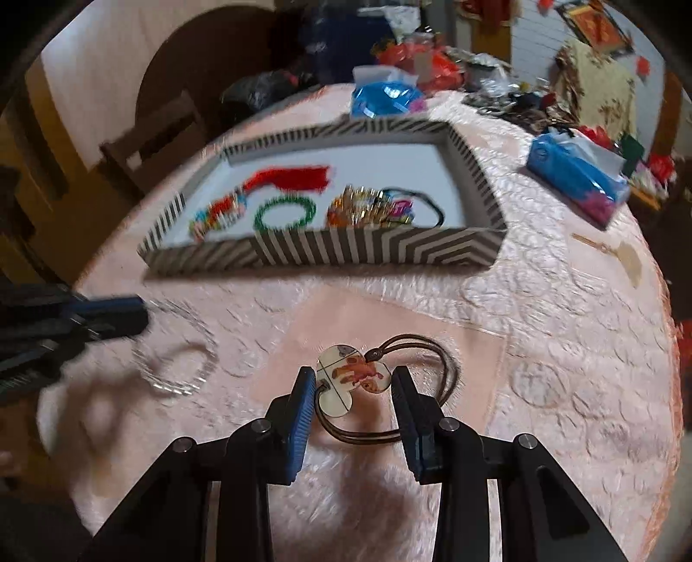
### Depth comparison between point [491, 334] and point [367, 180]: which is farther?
Point [367, 180], I'd say.

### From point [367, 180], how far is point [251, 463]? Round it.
They're about 27 cm apart.

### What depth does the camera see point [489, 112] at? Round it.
Depth: 38 cm.

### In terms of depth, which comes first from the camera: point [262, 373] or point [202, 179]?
Point [262, 373] is nearer the lens.

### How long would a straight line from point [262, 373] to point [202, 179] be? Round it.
My estimate is 29 cm.

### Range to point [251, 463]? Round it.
It's 6 cm away.

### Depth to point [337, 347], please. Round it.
Its depth is about 14 cm.

